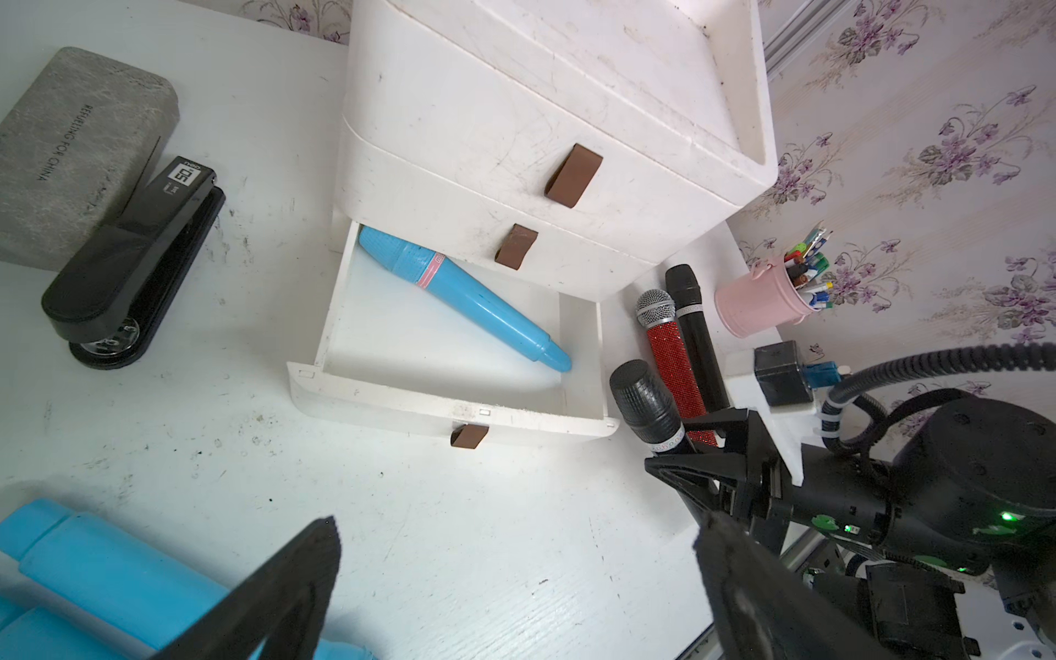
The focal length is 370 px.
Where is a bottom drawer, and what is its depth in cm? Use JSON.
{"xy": [408, 369], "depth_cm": 33.9}
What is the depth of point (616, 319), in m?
0.494
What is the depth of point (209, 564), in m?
0.237
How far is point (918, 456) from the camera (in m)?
0.230
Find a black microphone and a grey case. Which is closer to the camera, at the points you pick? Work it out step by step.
Black microphone: at (643, 397), depth ≈ 30.8 cm
Grey case: at (86, 129), depth ≈ 25.9 cm
Depths: 25.9 < 30.8
Closer: grey case
